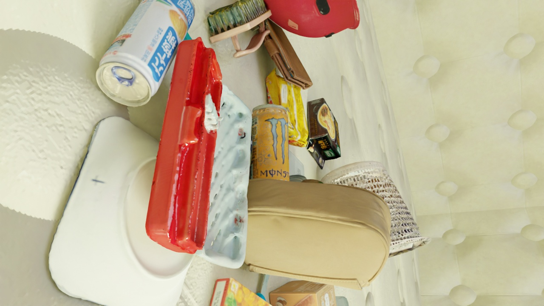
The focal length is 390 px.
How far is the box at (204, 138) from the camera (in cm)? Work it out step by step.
Edge pixels: (200, 37), (184, 253)
Real size ≈ 22.0 cm
Apparent size = √((200 - 184)² + (253 - 37)²) = 217 px
Distance from the camera = focal length × real size / apparent size = 390 × 22.0 / 217 = 39.5 cm
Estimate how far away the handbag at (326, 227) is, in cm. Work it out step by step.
Edge pixels: (246, 238), (390, 237)
Real size ≈ 18.4 cm
Apparent size = √((390 - 246)² + (238 - 237)²) = 144 px
Distance from the camera = focal length × real size / apparent size = 390 × 18.4 / 144 = 49.8 cm
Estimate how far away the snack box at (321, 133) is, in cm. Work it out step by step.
Edge pixels: (315, 99), (322, 168)
Real size ≈ 16.2 cm
Apparent size = √((322 - 315)² + (168 - 99)²) = 69 px
Distance from the camera = focal length × real size / apparent size = 390 × 16.2 / 69 = 91.6 cm
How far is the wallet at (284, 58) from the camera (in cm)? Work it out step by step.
Edge pixels: (264, 20), (302, 89)
Real size ≈ 14.1 cm
Apparent size = √((302 - 264)² + (89 - 20)²) = 79 px
Distance from the camera = focal length × real size / apparent size = 390 × 14.1 / 79 = 69.6 cm
